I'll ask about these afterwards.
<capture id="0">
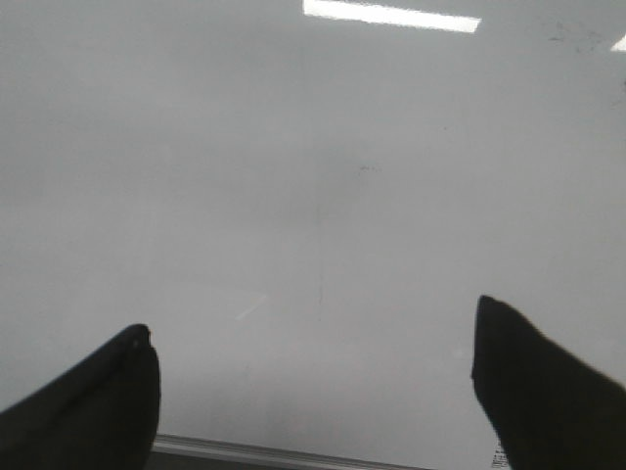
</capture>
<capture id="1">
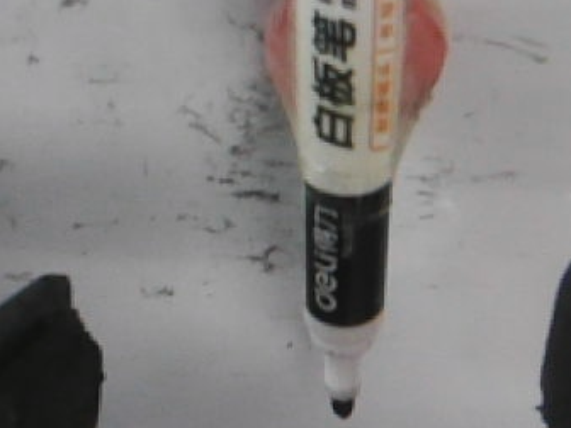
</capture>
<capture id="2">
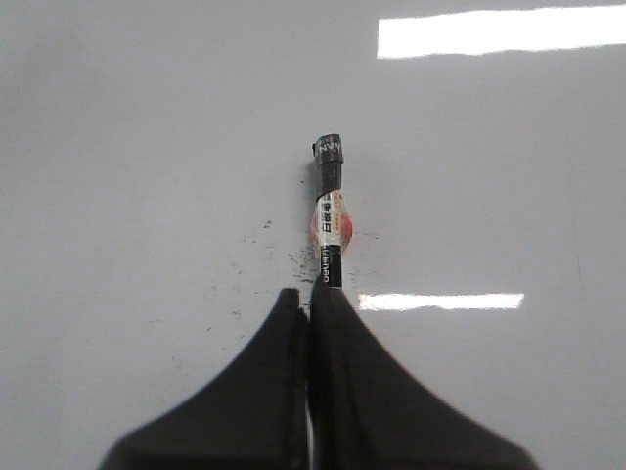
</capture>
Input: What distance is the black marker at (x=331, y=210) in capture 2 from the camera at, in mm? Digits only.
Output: 255
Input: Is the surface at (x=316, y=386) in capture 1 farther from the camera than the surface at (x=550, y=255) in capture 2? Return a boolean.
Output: false
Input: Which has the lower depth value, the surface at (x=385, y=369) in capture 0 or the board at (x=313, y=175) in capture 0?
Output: board at (x=313, y=175) in capture 0
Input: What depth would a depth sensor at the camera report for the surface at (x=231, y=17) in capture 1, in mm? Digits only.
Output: 141
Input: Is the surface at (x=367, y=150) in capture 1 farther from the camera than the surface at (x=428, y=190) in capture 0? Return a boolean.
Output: false
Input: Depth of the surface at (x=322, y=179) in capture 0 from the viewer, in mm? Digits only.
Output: 316
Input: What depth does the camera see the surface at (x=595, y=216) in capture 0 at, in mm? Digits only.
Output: 311
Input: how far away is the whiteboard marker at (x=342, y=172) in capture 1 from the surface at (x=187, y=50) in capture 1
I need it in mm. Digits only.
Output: 39
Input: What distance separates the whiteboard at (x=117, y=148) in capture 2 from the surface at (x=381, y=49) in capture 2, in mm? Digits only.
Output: 221
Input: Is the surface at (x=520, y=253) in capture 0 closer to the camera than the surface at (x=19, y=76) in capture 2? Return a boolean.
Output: true
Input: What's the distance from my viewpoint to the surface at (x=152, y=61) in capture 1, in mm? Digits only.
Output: 146
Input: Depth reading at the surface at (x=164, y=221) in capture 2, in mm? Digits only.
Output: 356
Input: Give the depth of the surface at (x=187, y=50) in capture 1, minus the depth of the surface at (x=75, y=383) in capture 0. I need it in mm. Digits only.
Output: 59
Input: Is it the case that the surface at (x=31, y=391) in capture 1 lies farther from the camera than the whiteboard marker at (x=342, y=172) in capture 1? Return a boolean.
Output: false
